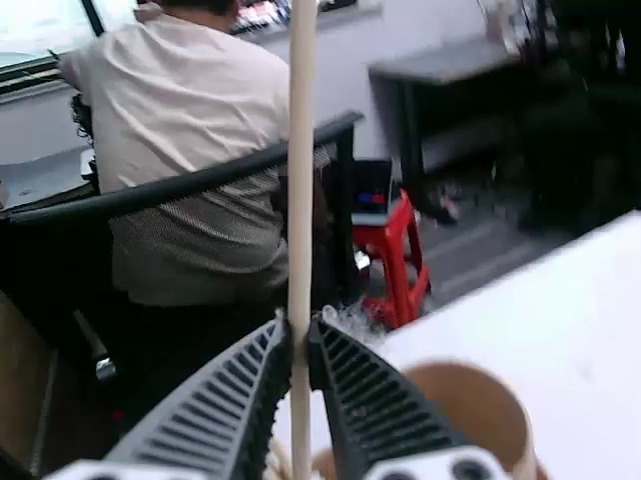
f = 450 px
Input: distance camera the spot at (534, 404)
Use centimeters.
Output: 42.6 centimeters
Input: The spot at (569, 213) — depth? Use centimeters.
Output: 169.3 centimeters
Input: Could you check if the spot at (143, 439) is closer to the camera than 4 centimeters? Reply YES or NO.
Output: NO
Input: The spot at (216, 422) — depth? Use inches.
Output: 3.6 inches
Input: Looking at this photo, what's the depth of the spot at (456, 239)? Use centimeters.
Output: 168.9 centimeters
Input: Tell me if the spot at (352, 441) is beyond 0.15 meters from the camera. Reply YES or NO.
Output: NO
